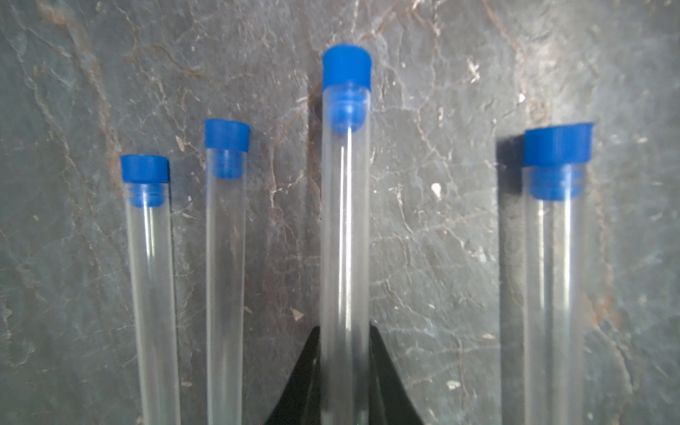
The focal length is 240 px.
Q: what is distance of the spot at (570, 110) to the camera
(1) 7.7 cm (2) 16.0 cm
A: 1
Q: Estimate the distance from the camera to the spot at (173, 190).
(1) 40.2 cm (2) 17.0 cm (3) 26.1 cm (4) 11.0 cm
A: 4
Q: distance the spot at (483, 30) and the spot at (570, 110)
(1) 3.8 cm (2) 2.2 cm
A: 1
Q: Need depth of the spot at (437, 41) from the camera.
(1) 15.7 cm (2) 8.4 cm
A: 2
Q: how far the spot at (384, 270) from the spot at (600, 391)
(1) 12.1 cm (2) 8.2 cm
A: 2
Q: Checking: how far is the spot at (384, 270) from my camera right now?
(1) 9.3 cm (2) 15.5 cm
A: 1
